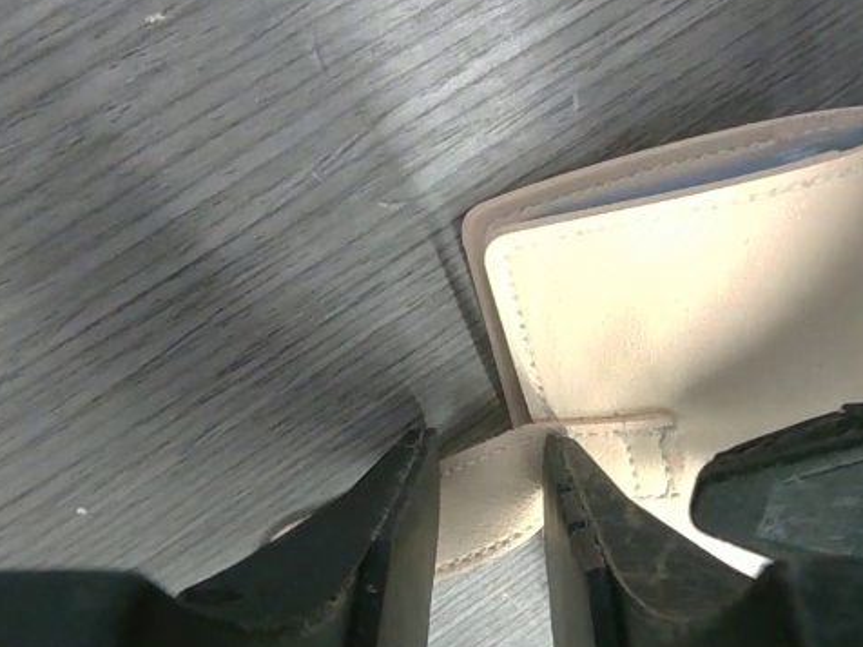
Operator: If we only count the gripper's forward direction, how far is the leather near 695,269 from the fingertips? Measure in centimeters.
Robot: about 1.4 cm
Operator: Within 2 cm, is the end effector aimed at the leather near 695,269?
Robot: no
